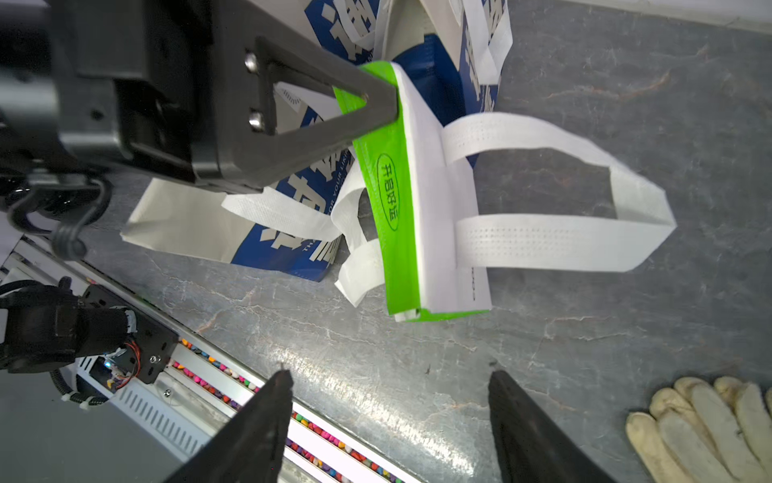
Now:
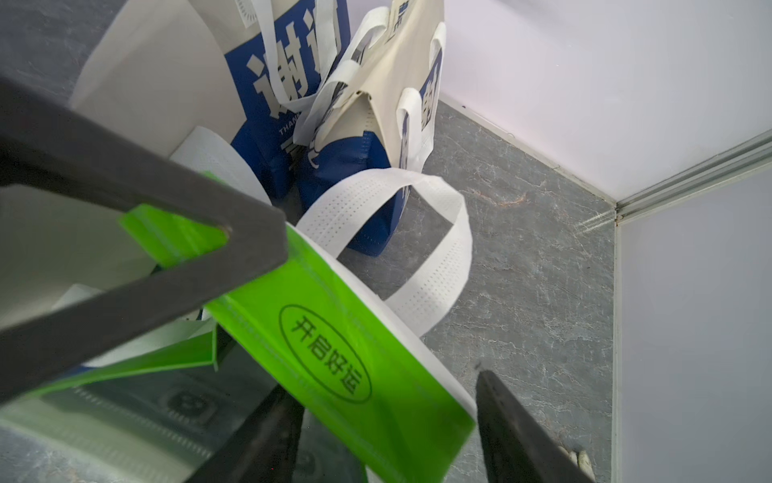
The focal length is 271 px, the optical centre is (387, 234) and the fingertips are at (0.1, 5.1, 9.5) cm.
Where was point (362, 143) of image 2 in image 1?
[425, 50]
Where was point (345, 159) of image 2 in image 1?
[415, 74]
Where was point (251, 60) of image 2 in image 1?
[324, 9]
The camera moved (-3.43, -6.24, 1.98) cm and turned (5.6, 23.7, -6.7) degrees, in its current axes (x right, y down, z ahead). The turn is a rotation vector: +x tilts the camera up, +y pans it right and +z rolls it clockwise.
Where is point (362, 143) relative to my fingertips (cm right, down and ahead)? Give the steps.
Same point in image 1: (425, 50)
Lens distortion: small, but non-square pixels can throw off triangulation
Depth by eye ≈ 25.8 cm
Right of the camera ≈ -2.4 cm
Down from the camera ≈ -8.1 cm
Offset = (right, down, depth) - fingertips = (-2.4, -8.1, 25.8) - (0.1, 5.1, 9.5) = (-2.5, -13.2, 16.3) cm
Between the fingers? no
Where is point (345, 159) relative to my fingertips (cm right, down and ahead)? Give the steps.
Same point in image 1: (415, 74)
Lens distortion: small, but non-square pixels can throw off triangulation
Depth by eye ≈ 27.1 cm
Right of the camera ≈ -4.2 cm
Down from the camera ≈ -7.0 cm
Offset = (right, down, depth) - fingertips = (-4.2, -7.0, 27.1) - (0.1, 5.1, 9.5) = (-4.3, -12.1, 17.6) cm
Between the fingers? no
